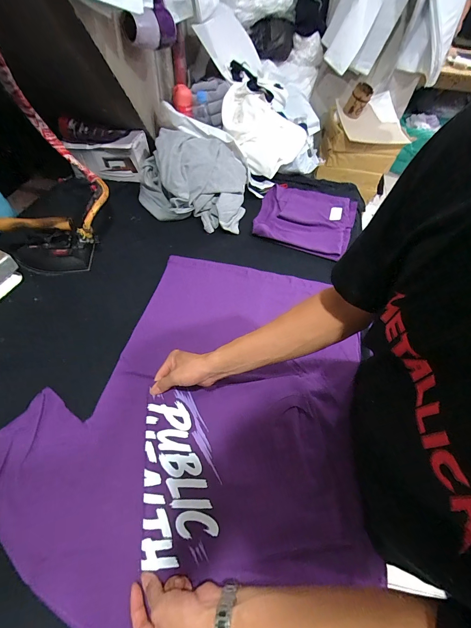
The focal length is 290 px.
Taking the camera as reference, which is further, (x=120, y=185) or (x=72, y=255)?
(x=120, y=185)

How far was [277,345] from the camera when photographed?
1.610 ft

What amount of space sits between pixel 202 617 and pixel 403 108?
216.5cm

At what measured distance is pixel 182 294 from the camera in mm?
724

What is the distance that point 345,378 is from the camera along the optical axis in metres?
0.62

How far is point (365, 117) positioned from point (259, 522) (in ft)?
5.74

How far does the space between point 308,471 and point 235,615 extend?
23.2cm

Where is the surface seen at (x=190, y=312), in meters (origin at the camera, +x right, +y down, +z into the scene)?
(-0.110, -0.002, 0.697)

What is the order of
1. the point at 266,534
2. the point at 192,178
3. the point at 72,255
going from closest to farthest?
1. the point at 266,534
2. the point at 72,255
3. the point at 192,178

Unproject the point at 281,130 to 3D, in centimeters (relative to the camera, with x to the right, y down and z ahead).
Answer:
(17.0, -67.1, 105.3)

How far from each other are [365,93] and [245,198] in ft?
3.28

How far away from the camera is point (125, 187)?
98.3cm

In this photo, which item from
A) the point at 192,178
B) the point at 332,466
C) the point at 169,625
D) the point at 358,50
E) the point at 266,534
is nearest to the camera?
the point at 169,625

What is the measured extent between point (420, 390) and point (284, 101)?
127.0cm

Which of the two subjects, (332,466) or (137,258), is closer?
(332,466)

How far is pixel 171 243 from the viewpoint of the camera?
2.842 ft

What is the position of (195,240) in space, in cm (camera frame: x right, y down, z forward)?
(-12.0, -22.3, 87.2)

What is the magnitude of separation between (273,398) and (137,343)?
0.31m

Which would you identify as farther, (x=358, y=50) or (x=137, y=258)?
(x=358, y=50)

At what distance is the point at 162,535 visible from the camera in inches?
17.14

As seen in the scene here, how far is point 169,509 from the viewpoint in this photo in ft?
1.49

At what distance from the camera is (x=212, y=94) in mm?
1089

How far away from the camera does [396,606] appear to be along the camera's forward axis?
296 mm
